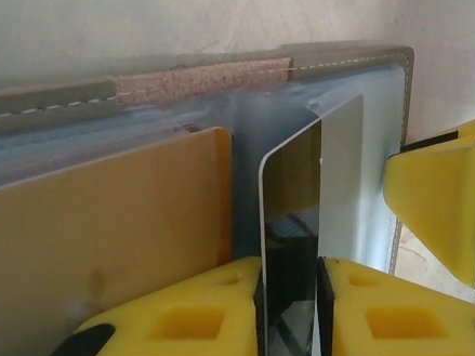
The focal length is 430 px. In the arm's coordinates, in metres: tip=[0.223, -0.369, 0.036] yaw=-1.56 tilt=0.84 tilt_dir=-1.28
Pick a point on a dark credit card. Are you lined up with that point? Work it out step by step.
Dark credit card: pixel (298, 183)
Going straight down, the gripper lands at: (295, 280)
Gap right in the picture ≈ 0.004 m
Gap up in the picture ≈ 0.021 m
Picture right, in the arm's axes = (cos(yaw), sin(yaw)) = (cos(-1.56), sin(-1.56)) = (0.011, -1.000)
Picture up, in the arm's axes = (-sin(yaw), cos(yaw)) = (1.000, 0.011)
Move = gap right · picture right + gap up · picture up = 0.004 · (0.011, -1.000) + 0.021 · (1.000, 0.011) = (0.021, -0.004) m
New position = tip + move = (0.223, -0.369) + (0.021, -0.004) = (0.244, -0.373) m
Length of the move = √(0.021² + (-0.004)²) = 0.021 m
Lined up (within 0.02 m)? 0.021 ≥ 0.02, so no
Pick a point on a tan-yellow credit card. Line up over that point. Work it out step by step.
Tan-yellow credit card: pixel (92, 226)
Going straight down, the gripper lands at: (295, 280)
Gap right in the picture ≈ -0.037 m
Gap up in the picture ≈ 0.024 m
Picture right, in the arm's axes = (cos(yaw), sin(yaw)) = (cos(-1.56), sin(-1.56)) = (0.011, -1.000)
Picture up, in the arm's axes = (-sin(yaw), cos(yaw)) = (1.000, 0.011)
Move = gap right · picture right + gap up · picture up = -0.037 · (0.011, -1.000) + 0.024 · (1.000, 0.011) = (0.024, 0.037) m
New position = tip + move = (0.223, -0.369) + (0.024, 0.037) = (0.247, -0.332) m
Length of the move = √(0.024² + 0.037²) = 0.044 m
Lined up already (within 0.02 m)? 0.044 ≥ 0.02, so no
